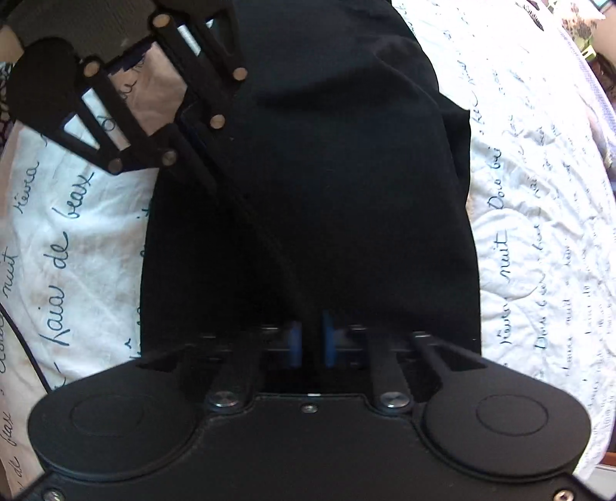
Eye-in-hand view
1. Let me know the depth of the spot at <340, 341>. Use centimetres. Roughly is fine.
10 cm.
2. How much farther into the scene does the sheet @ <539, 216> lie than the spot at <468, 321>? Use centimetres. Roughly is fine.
7 cm.
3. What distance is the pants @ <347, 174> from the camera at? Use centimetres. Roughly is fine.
19 cm.
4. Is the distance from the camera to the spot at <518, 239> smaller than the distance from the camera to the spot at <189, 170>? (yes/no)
No.
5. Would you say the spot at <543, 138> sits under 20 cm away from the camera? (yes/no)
No.
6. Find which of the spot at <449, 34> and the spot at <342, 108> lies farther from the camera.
The spot at <449, 34>.
